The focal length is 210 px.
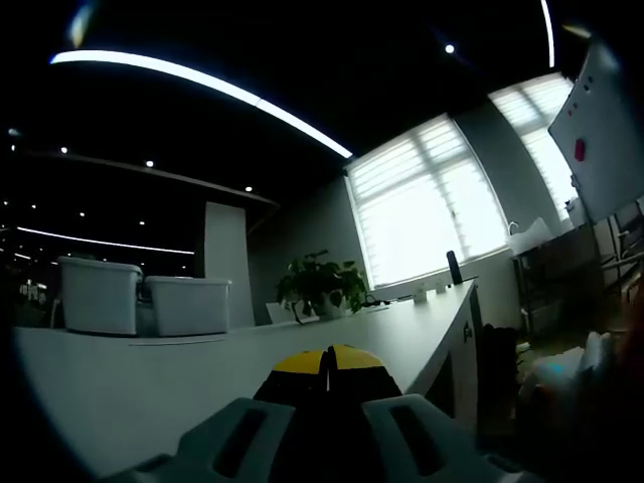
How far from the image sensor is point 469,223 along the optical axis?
1789 mm

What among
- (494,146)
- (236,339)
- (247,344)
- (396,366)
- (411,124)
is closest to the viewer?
(396,366)

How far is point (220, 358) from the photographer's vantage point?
0.304 m

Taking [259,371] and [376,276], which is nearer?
[259,371]

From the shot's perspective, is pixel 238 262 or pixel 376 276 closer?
pixel 376 276

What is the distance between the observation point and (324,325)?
2.105 feet

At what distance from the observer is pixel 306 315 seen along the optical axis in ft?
2.948

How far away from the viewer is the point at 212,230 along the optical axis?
2682 millimetres

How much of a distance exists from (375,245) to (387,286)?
0.520m

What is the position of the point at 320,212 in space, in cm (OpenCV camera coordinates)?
(-11.0, -39.2, 298.5)

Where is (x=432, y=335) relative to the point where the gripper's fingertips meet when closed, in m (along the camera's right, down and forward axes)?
(0.135, 0.070, 0.100)

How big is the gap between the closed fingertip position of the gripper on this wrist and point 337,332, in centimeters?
35.0

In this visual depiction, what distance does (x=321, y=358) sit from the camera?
9.8cm

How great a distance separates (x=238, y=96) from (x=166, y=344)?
1885 mm

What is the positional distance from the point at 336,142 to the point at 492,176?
5.938 feet

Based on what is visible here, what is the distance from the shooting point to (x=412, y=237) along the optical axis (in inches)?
85.15

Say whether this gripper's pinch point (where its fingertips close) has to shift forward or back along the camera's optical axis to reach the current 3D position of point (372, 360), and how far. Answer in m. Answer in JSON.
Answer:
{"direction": "back", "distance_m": 0.033}

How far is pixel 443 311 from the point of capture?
368 mm

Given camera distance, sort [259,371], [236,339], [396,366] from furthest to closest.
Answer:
[236,339], [259,371], [396,366]

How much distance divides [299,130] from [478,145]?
6.667 ft

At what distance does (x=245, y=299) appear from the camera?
8.784 ft

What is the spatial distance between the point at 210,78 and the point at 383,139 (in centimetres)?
220.1

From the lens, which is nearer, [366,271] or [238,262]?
[366,271]

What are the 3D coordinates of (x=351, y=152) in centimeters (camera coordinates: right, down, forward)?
(28.8, -107.9, 242.3)

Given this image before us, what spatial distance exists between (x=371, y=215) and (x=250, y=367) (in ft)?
7.903

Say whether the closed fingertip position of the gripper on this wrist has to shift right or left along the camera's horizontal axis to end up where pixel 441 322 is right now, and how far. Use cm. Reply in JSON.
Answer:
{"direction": "right", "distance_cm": 18.1}

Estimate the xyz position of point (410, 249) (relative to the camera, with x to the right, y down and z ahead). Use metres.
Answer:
(0.881, 0.093, 2.155)
